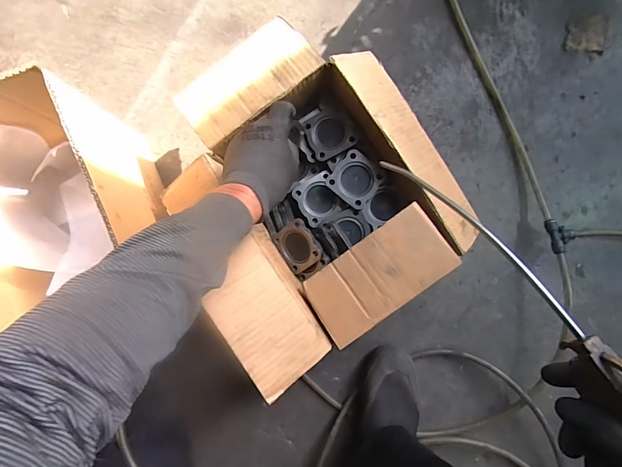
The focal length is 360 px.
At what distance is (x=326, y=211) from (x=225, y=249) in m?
0.239

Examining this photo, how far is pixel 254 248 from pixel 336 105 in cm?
24.1

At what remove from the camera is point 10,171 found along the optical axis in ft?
1.697

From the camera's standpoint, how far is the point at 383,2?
61.9 cm

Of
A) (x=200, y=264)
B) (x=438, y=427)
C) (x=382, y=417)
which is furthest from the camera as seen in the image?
(x=438, y=427)

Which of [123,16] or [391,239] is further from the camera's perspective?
[123,16]

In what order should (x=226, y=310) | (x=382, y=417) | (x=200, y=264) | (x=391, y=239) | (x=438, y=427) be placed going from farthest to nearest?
(x=438, y=427) → (x=382, y=417) → (x=391, y=239) → (x=226, y=310) → (x=200, y=264)

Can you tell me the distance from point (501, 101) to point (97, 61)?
71.5 cm

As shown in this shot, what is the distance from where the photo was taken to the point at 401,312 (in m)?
0.625

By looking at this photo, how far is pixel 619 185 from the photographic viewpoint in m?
0.595

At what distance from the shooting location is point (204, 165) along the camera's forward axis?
47.4 cm

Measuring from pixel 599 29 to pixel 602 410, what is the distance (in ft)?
2.112

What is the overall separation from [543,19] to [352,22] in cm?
32.9

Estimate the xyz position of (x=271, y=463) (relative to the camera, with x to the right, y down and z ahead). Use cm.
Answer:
(-6.9, 40.5, 62.8)

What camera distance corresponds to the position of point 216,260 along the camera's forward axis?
0.328 m

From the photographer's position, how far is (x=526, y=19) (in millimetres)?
615

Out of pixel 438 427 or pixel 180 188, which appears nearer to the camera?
pixel 180 188

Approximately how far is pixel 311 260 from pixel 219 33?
0.435m

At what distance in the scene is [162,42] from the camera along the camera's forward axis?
2.064 feet

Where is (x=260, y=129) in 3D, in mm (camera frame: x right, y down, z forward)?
(-56, -114, 393)

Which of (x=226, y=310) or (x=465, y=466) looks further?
(x=465, y=466)

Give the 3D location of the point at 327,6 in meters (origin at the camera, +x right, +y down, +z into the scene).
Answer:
(0.028, -0.396, 0.621)

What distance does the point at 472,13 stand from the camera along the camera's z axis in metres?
0.613
